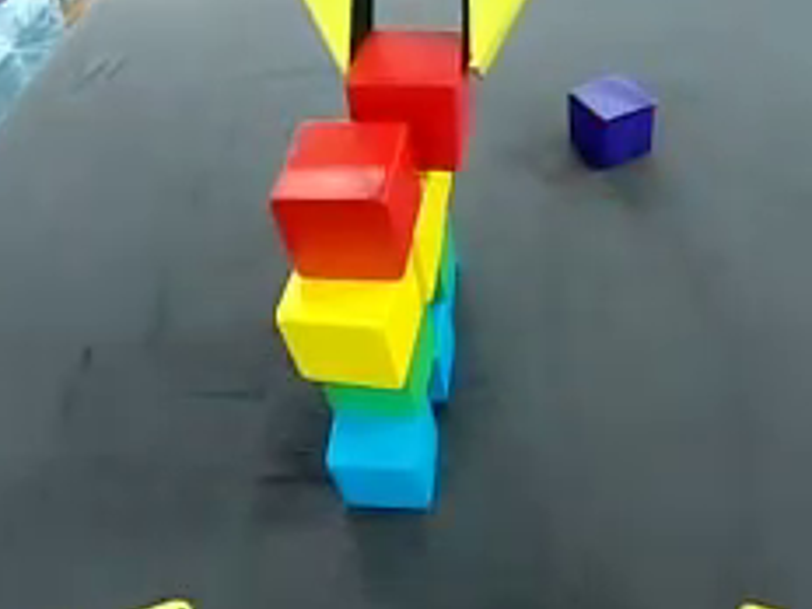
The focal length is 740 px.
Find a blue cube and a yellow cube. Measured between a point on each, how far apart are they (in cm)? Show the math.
Blue cube: pixel (376, 453), depth: about 23.0 cm
Yellow cube: pixel (351, 330), depth: about 18.8 cm
Gap in the image plane: about 3.8 cm
Depth gap = 23.0 - 18.8 = 4.2 cm
Straight-line distance = sqrt(gap in the image plane^2 + depth gap^2) = sqrt(3.8^2 + 4.2^2) = 5.7 cm
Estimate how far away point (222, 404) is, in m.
0.28
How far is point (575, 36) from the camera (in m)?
0.43
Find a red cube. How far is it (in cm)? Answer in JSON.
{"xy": [344, 194], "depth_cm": 17.4}
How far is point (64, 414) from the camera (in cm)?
28.9
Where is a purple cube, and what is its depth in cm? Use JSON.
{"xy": [610, 113], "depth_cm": 32.3}
